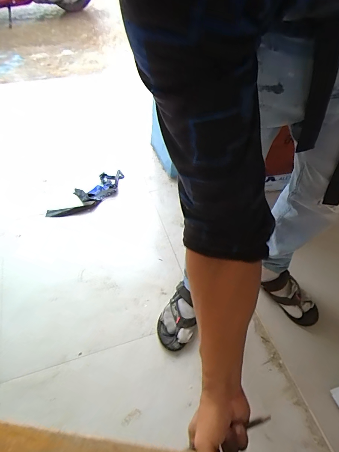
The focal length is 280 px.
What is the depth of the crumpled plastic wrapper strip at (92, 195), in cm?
122.1
